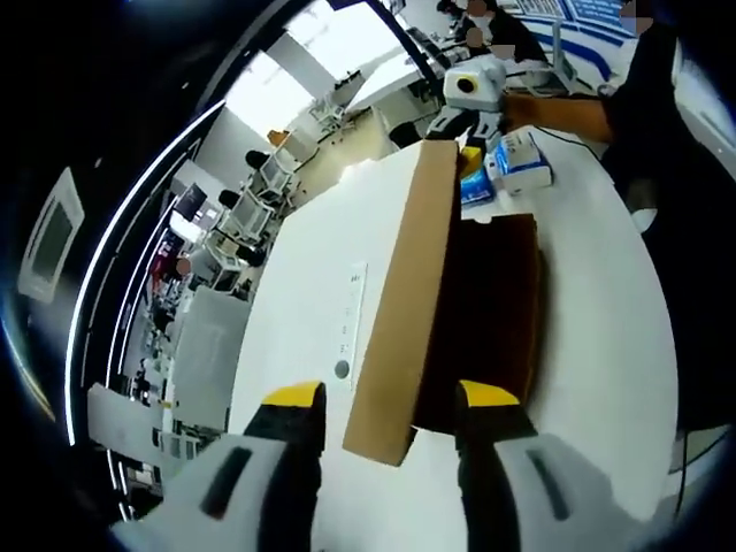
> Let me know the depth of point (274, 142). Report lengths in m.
Estimated at 3.57 m.
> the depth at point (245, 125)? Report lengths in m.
Point (245, 125) sits about 3.53 m away.
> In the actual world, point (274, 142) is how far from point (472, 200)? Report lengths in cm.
Close to 446 cm.
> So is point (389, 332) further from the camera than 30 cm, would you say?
no
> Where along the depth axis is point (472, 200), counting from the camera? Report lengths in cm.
About 46 cm.
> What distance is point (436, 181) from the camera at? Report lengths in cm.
Roughly 20 cm from the viewpoint.
